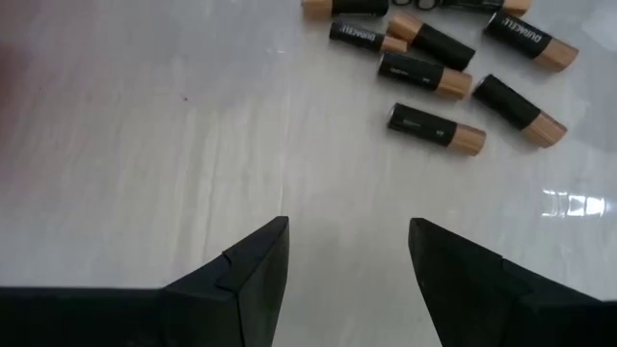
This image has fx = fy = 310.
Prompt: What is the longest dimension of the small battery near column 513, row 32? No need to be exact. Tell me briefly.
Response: The longest visible dimension of the small battery near column 513, row 32 is 5 cm.

